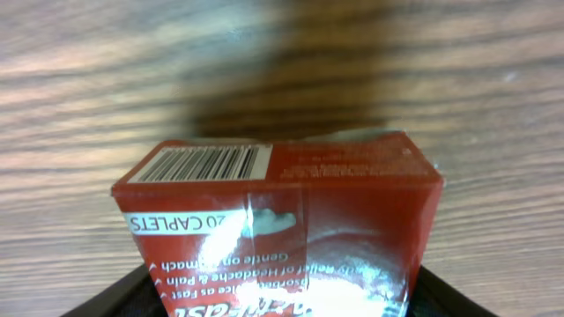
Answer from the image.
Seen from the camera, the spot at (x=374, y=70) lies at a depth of nine centimetres.
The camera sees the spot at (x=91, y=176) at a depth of twelve centimetres.
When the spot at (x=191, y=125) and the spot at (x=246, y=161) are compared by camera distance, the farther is the spot at (x=191, y=125).
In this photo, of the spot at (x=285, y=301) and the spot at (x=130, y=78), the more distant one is the spot at (x=130, y=78).
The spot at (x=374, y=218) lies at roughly six centimetres from the camera.
